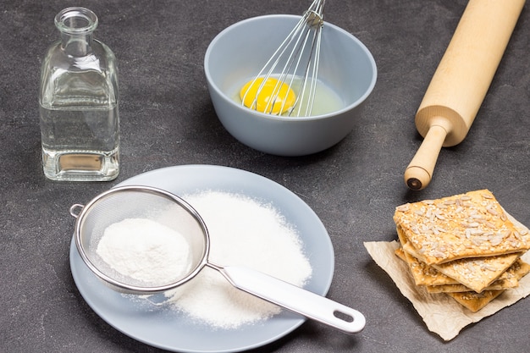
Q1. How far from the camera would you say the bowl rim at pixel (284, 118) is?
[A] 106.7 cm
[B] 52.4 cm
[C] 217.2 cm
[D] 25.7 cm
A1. [A] 106.7 cm

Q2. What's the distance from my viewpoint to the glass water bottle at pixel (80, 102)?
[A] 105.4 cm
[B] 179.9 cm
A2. [A] 105.4 cm

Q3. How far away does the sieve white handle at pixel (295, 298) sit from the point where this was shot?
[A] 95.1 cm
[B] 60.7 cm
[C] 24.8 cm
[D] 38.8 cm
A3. [A] 95.1 cm

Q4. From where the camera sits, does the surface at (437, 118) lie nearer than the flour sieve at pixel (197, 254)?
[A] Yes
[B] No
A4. [B] No

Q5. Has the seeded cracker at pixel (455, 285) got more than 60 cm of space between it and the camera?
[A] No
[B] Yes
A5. [B] Yes

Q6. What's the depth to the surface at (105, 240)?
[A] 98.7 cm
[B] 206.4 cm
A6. [A] 98.7 cm

